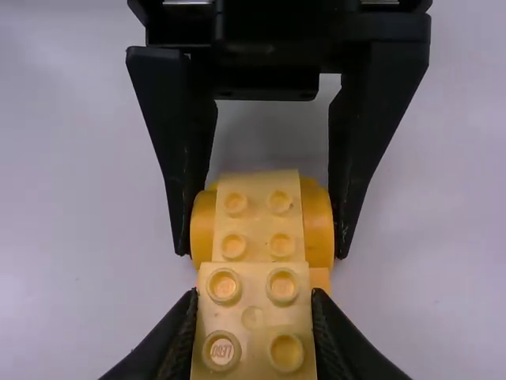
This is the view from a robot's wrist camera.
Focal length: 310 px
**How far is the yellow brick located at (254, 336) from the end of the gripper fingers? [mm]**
roughly 11 mm

